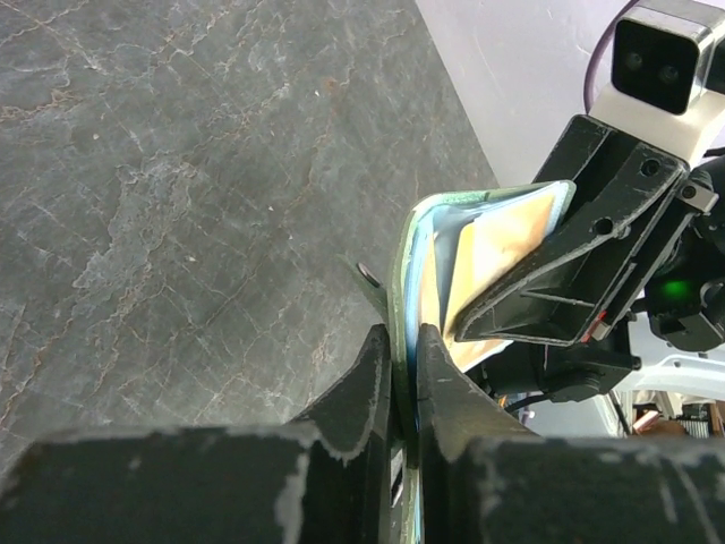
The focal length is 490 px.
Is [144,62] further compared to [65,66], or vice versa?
[144,62]

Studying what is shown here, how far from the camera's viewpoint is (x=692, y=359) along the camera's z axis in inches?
15.59

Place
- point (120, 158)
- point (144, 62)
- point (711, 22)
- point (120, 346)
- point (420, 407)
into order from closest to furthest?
point (420, 407) < point (711, 22) < point (120, 346) < point (120, 158) < point (144, 62)

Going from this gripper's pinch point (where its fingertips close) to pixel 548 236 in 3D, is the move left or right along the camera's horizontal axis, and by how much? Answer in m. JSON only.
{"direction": "right", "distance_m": 0.070}

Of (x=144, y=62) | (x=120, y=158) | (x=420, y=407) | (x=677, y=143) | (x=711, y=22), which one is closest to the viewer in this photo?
(x=420, y=407)

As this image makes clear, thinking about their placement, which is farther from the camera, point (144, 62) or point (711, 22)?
point (144, 62)

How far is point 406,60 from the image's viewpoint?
53.6 cm

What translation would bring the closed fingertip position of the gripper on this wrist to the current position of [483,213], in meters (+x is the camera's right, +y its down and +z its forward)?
(0.030, -0.040, 0.024)

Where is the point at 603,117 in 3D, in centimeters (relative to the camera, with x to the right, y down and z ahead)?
(11.9, -7.6, 23.0)

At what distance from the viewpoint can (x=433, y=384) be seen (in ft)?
0.311

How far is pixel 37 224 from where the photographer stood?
0.751 ft

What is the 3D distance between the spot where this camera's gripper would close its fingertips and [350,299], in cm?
23.1

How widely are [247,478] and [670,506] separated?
0.090ft

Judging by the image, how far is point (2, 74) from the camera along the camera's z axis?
0.760 ft

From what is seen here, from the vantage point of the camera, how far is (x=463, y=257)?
0.178 meters

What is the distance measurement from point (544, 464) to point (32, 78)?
0.284m

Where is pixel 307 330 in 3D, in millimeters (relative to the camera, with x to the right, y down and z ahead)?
(-36, 40, 338)

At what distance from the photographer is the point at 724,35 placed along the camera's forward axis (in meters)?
0.191

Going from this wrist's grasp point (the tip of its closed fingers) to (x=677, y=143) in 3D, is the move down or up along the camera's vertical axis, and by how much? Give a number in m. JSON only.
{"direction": "up", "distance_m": 0.078}

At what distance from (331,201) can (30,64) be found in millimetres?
198

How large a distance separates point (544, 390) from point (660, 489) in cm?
44.9

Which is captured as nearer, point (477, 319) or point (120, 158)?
point (477, 319)

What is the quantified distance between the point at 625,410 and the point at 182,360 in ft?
3.197

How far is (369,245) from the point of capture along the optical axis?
41.1 cm

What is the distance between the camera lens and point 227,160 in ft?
1.040

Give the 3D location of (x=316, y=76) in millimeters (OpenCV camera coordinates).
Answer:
(-37, -160, 406)

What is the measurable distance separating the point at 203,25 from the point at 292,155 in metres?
0.098
